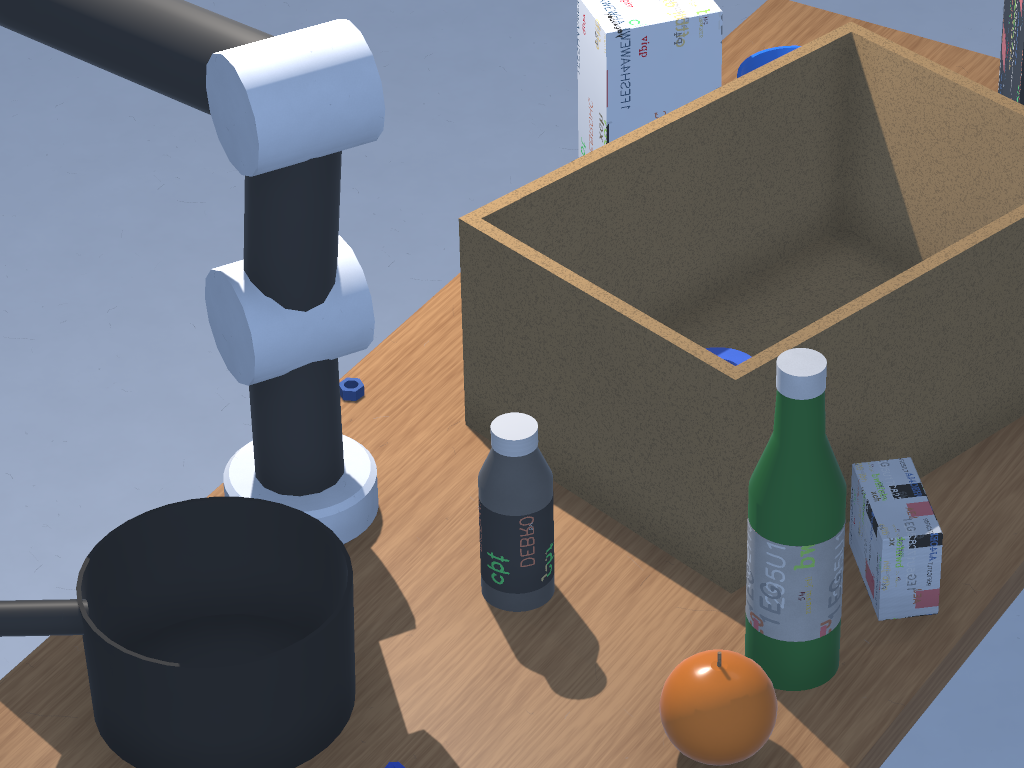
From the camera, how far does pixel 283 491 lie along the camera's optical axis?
7.894ft

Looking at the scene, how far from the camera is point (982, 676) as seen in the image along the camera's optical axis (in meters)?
3.36

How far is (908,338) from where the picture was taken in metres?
2.38

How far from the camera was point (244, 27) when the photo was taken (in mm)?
2262

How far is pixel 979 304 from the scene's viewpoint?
2.43 meters

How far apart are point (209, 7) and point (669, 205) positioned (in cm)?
193.8

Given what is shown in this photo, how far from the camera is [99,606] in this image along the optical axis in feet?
7.49

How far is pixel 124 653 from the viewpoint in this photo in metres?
2.18

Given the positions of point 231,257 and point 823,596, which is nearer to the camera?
point 823,596

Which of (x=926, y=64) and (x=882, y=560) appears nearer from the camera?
(x=882, y=560)

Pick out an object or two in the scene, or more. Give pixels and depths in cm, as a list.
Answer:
- box (895, 539): 230.6 cm
- bottle (796, 535): 221.7 cm

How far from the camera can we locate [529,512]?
2314mm

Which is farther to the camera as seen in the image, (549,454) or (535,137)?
(535,137)

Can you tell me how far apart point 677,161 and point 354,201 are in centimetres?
152.7

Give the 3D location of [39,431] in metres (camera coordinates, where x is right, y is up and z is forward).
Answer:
(-0.480, -0.048, 3.702)

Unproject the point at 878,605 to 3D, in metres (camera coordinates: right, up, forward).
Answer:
(0.235, -0.142, 2.338)

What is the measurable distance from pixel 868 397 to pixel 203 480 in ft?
4.46

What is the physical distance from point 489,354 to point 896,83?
0.38 meters
